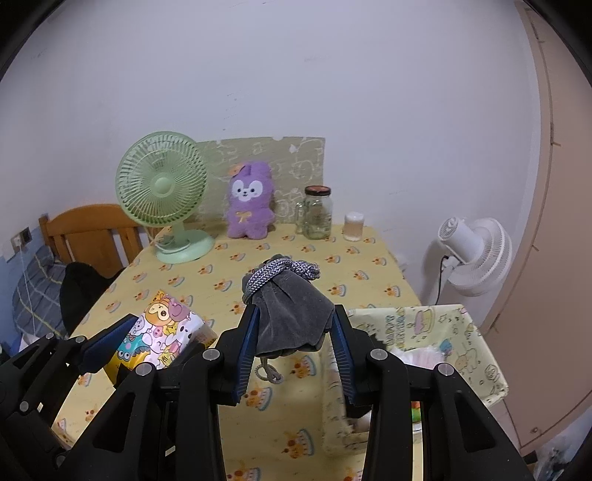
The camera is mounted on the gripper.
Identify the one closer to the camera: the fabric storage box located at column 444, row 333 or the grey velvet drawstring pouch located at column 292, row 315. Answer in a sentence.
Of the fabric storage box located at column 444, row 333 and the grey velvet drawstring pouch located at column 292, row 315, the one in front from the camera's view is the grey velvet drawstring pouch.

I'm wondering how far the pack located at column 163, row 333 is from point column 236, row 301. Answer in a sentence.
The direct distance between point column 236, row 301 and the pack located at column 163, row 333 works out to 0.308 m.

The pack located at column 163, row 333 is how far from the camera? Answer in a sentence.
The camera sees the pack located at column 163, row 333 at a depth of 0.111 m.

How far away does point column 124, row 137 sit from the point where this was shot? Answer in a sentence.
From the viewpoint of this photo, point column 124, row 137 is 0.556 m away.

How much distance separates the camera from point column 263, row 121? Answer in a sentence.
The distance from the camera to point column 263, row 121 is 0.582 m.

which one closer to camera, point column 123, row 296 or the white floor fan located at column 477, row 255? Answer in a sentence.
Between the white floor fan located at column 477, row 255 and point column 123, row 296, the nearer to the camera turns out to be point column 123, row 296.

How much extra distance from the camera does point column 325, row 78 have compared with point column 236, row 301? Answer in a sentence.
Relative to the camera, point column 325, row 78 is deeper than point column 236, row 301 by 0.097 m.

